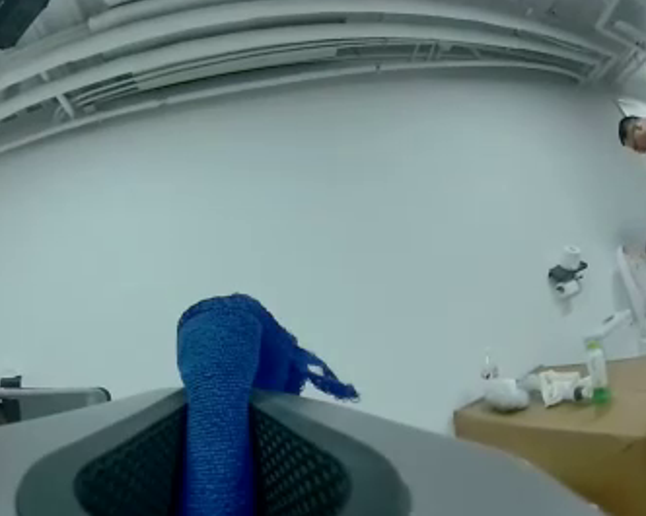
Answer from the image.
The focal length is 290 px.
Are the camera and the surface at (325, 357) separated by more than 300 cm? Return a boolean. False
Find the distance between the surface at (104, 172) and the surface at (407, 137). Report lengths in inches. 68.8 in.
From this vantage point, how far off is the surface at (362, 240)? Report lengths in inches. 55.2 in.
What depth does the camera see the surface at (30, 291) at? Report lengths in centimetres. 95.0 cm.
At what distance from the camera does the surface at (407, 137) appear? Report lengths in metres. 1.701 m.
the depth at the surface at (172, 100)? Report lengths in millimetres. 1364 mm.
